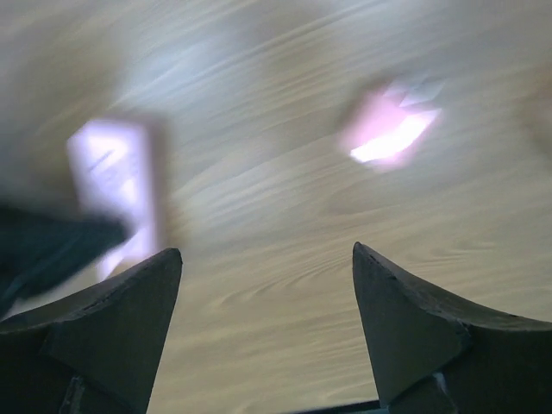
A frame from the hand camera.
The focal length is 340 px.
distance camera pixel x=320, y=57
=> 217 millimetres
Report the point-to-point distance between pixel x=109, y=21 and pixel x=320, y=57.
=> 138 millimetres
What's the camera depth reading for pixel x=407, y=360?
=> 86 millimetres
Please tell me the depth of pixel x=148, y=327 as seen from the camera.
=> 113 millimetres
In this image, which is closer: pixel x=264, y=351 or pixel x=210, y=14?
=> pixel x=210, y=14
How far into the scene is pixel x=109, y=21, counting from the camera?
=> 217 millimetres
